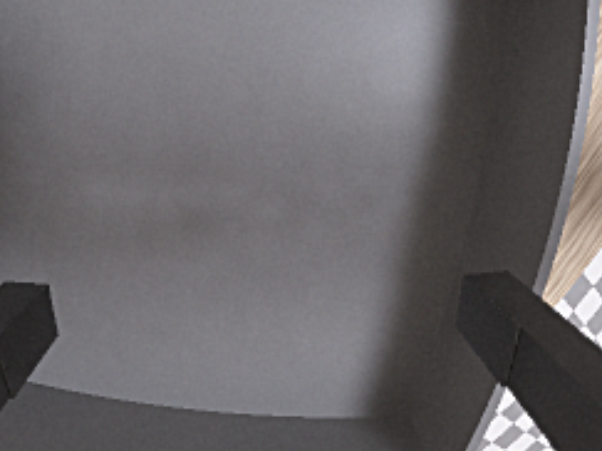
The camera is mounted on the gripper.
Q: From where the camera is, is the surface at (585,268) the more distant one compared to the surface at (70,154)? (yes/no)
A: Yes
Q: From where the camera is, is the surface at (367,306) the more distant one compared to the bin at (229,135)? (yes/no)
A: Yes
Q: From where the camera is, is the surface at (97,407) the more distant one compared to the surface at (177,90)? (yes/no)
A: Yes
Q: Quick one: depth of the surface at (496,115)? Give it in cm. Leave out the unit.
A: 21.2
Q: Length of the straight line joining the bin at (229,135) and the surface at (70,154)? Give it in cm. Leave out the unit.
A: 7.7
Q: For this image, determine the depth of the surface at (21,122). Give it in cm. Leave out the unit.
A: 18.8
